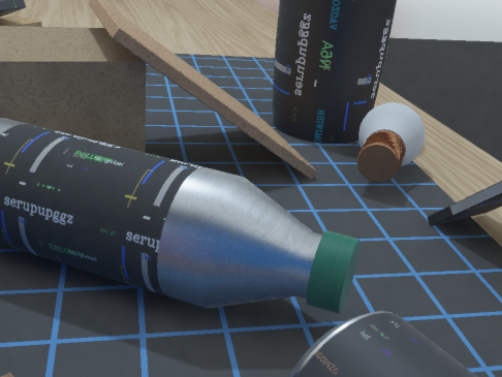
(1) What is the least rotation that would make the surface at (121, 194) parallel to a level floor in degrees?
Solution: 43 deg
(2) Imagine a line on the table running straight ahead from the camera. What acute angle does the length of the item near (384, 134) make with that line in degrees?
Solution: 18 deg
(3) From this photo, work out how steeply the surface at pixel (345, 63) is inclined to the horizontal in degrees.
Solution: 89 deg
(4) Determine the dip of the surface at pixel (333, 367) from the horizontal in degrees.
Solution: 37 deg
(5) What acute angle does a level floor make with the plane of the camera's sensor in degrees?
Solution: 64 deg
